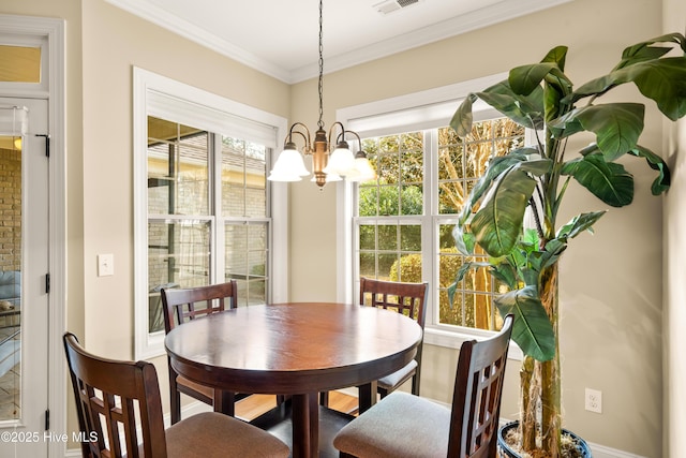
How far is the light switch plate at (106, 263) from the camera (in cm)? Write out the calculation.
Edge pixels: (105, 253), (105, 276)
Physical span ≈ 13.9 cm
Span in pixels = 276 − 253 = 23 px
Focal length ≈ 380 px
Distance = focal length × physical span ÷ span in pixels = 380 × 13.9 ÷ 23 = 229.7 cm
